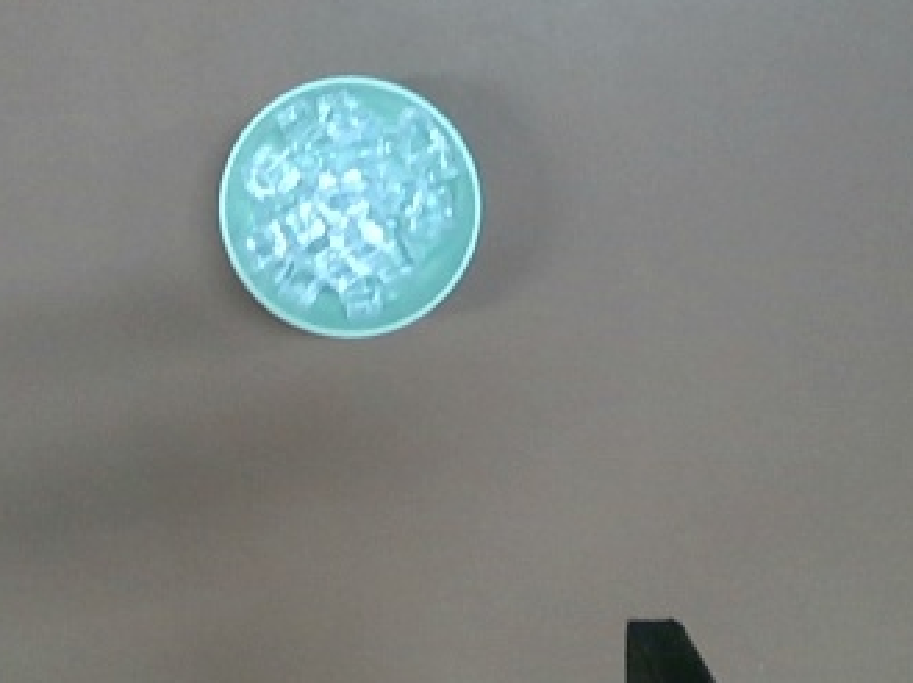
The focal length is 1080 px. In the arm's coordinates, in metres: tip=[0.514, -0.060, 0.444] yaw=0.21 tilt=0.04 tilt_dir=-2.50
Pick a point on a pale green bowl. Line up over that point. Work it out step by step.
Pale green bowl: at (434, 276)
Where the gripper would land: (379, 264)
Offset right in the picture ≈ 0.028 m
Offset up in the picture ≈ -0.006 m
Picture right, in the arm's axes = (cos(yaw), sin(yaw)) = (cos(0.21), sin(0.21)) = (0.978, 0.208)
Picture up, in the arm's axes = (-sin(yaw), cos(yaw)) = (-0.208, 0.978)
Move = offset right * picture right + offset up * picture up = 0.028 * (0.978, 0.208) + (-0.006) * (-0.208, 0.978) = (0.029, 0.000) m
Target = tip + move = (0.514, -0.060) + (0.029, 0.000) = (0.543, -0.060) m
Length of the move = sqrt(0.029^2 + 0.000^2) = 0.029 m
Already lined up (within 0.02 m)? 0.029 >= 0.02, so no
